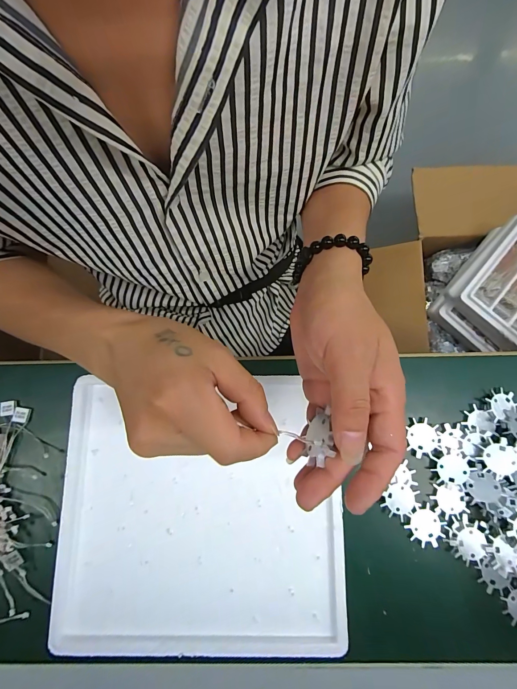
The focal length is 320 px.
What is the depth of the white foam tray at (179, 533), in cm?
31.3
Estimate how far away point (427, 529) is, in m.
0.318
